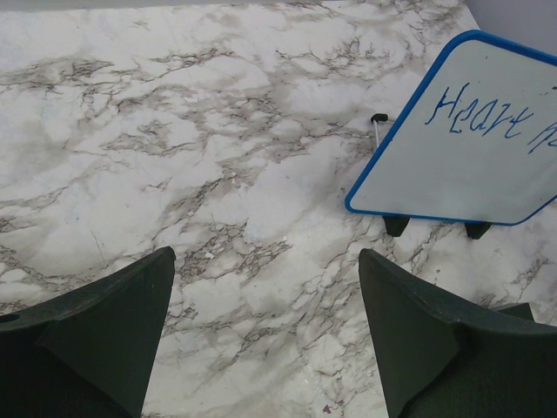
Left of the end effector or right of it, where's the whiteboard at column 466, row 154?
Right.
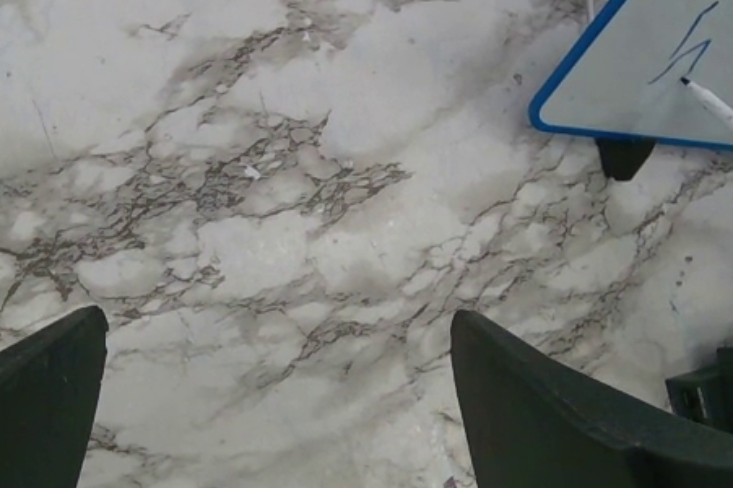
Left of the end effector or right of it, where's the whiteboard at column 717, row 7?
Right.
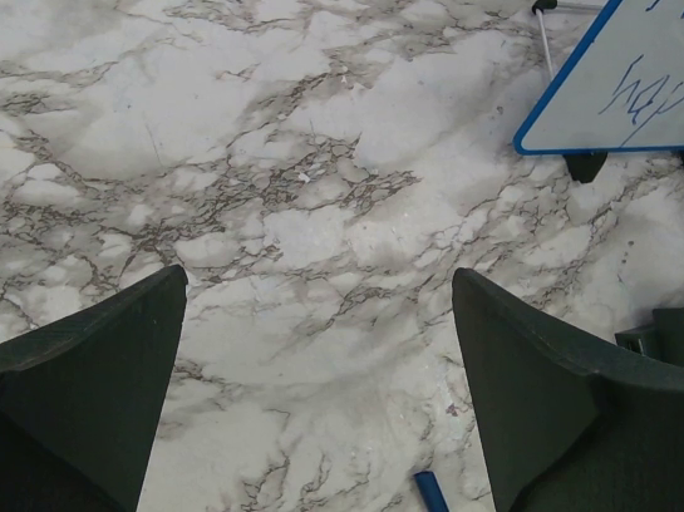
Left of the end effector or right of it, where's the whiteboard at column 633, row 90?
Right.
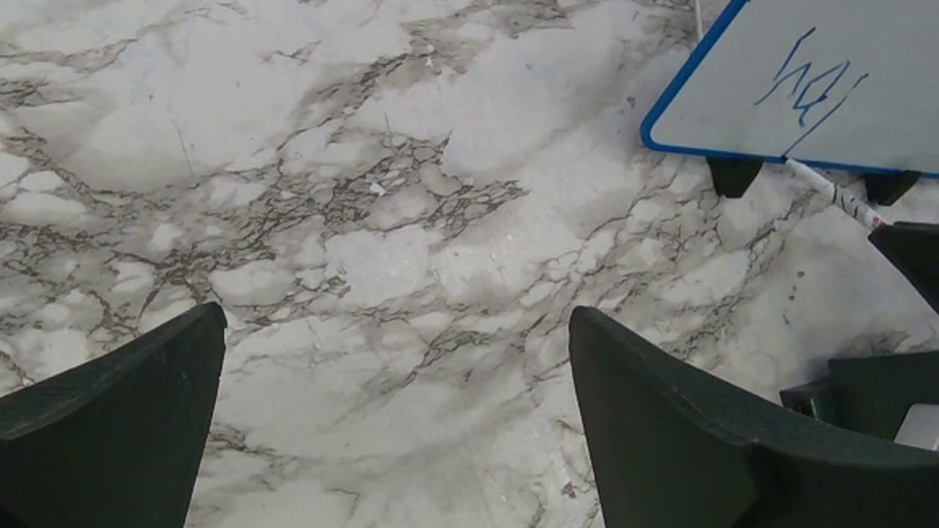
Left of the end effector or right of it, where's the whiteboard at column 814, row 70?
Right.
